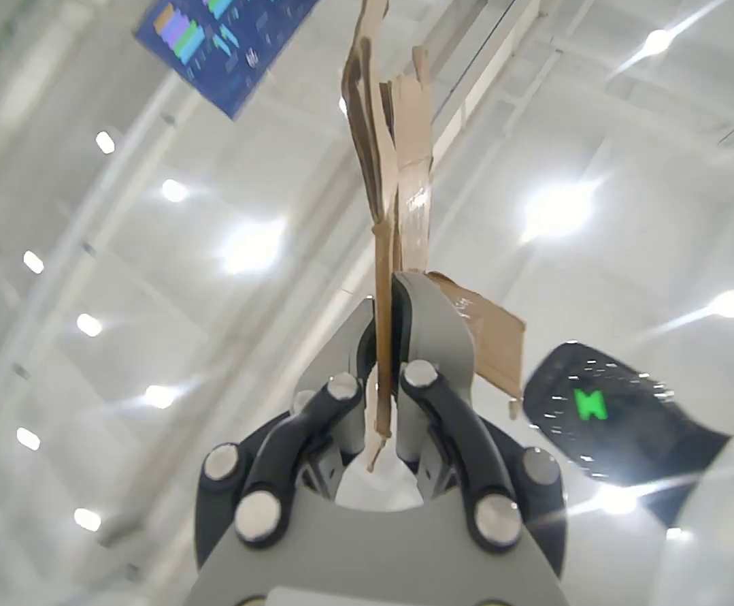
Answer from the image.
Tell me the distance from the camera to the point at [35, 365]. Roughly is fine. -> Looks like 13 ft.
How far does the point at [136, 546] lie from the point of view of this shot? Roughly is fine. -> About 14 ft.
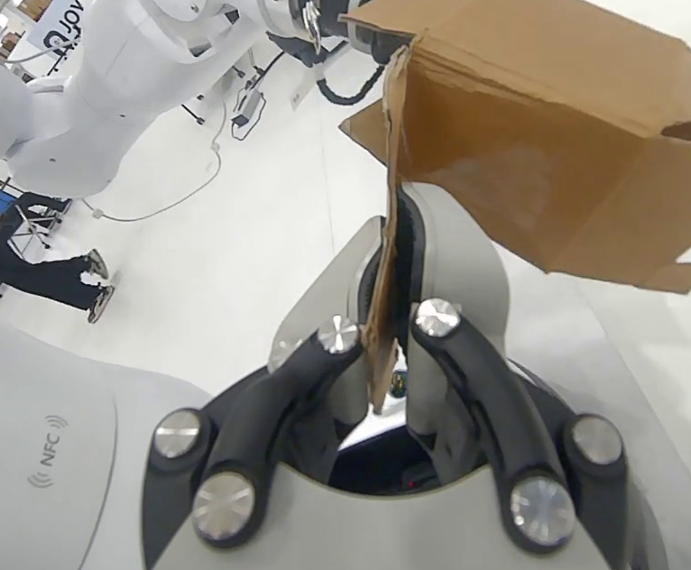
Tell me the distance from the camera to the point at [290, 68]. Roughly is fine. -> Looks like 8 ft.
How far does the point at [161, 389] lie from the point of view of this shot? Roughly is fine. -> About 1 ft.
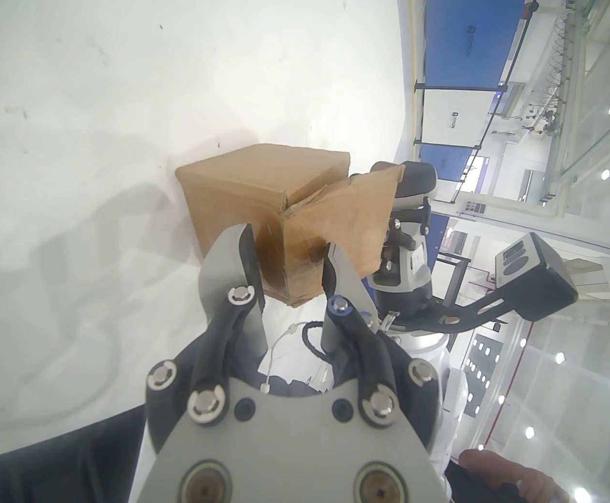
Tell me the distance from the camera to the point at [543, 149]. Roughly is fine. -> Looks like 16 ft.
